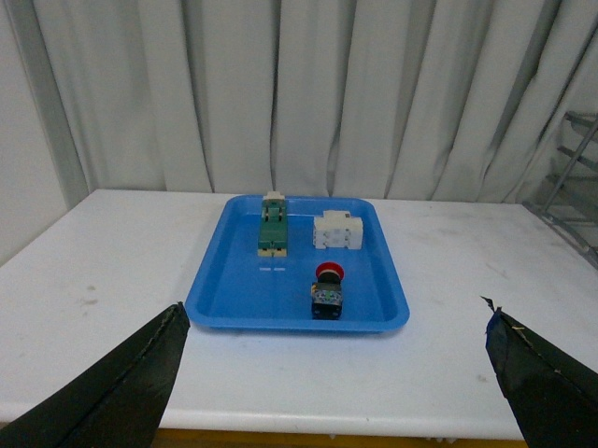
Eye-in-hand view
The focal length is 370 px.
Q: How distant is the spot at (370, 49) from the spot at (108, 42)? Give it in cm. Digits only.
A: 41.5
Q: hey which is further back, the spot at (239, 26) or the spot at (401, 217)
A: spot at (401, 217)
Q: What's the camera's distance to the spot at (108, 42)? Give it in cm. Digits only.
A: 58.8
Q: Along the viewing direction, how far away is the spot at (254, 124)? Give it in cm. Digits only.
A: 65.8
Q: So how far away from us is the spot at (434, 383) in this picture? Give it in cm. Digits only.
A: 38.8
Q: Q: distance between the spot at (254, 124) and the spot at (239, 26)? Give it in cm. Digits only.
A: 15.6
